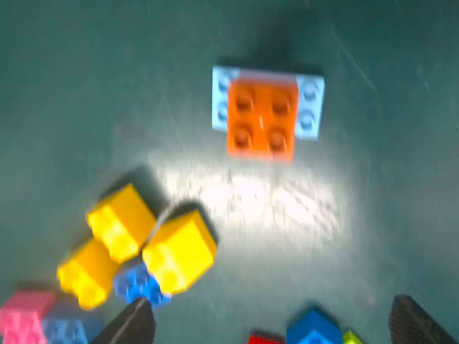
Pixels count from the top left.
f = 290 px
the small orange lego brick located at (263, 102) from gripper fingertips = 0.084 meters
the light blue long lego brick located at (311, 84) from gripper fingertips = 0.117 meters
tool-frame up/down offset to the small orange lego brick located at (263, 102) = up by 0.046 meters
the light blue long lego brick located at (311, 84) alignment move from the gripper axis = right by 0.028 meters and up by 0.046 meters
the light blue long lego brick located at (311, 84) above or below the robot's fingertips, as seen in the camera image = above
